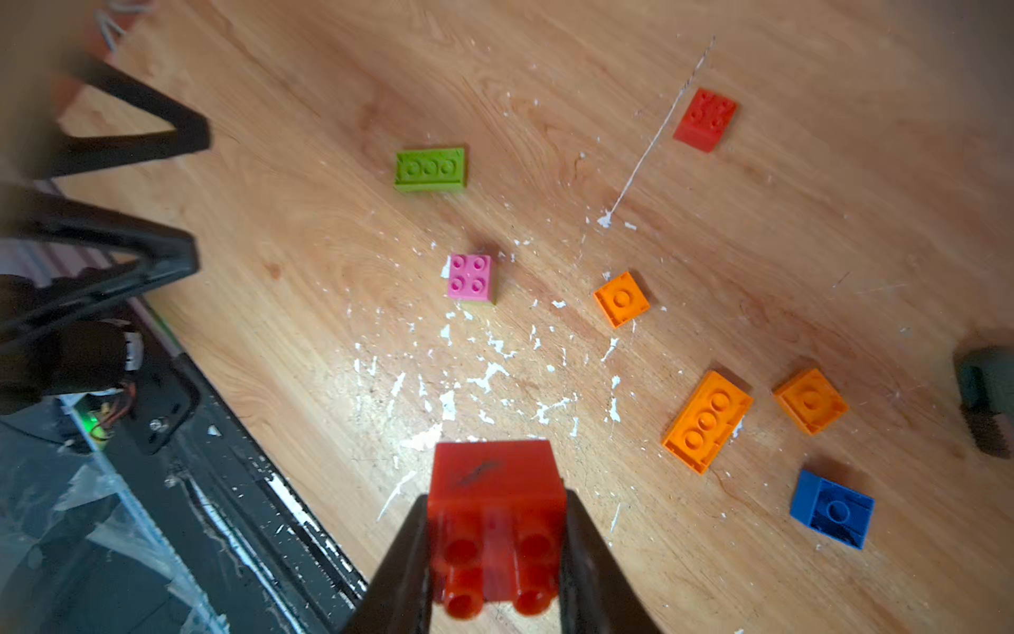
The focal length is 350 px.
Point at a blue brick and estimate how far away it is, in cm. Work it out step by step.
Location: (832, 509)
Endpoints: (822, 533), (841, 486)
Size in the image = sqrt((841 - 822)**2 + (533 - 486)**2) = 51 px
Physical size ~ 3.2 cm
Distance = focal length * physical size / size in the image = 350 * 3.2 / 51 = 22.0 cm
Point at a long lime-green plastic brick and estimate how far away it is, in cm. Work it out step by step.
Location: (431, 170)
Endpoints: (397, 170), (465, 169)
Size in the image = sqrt((465 - 397)**2 + (170 - 169)**2) = 68 px
Physical size ~ 6.4 cm
Distance = focal length * physical size / size in the image = 350 * 6.4 / 68 = 32.9 cm
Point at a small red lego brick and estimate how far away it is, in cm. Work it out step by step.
Location: (702, 126)
Endpoints: (687, 110), (724, 131)
Size in the image = sqrt((724 - 687)**2 + (131 - 110)**2) = 43 px
Physical size ~ 3.2 cm
Distance = focal length * physical size / size in the image = 350 * 3.2 / 43 = 26.0 cm
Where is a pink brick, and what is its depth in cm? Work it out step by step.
Location: (470, 280)
Endpoints: (468, 300), (471, 255)
Size in the image = sqrt((471 - 468)**2 + (300 - 255)**2) = 45 px
Physical size ~ 3.3 cm
Distance = focal length * physical size / size in the image = 350 * 3.3 / 45 = 25.7 cm
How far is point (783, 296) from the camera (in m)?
0.271
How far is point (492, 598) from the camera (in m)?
0.082
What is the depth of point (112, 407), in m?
0.346
